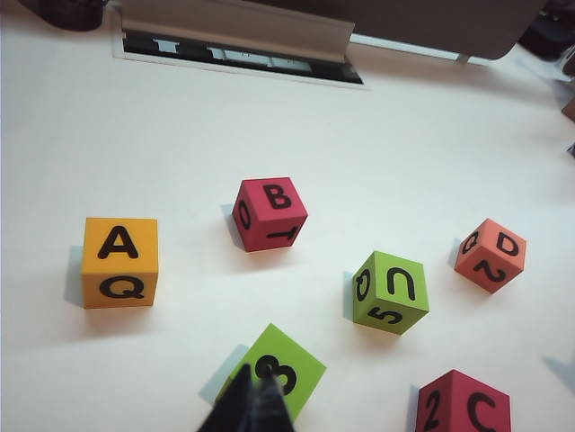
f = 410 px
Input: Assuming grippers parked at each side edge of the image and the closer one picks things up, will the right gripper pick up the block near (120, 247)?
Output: no
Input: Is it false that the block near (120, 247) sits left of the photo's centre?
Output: no
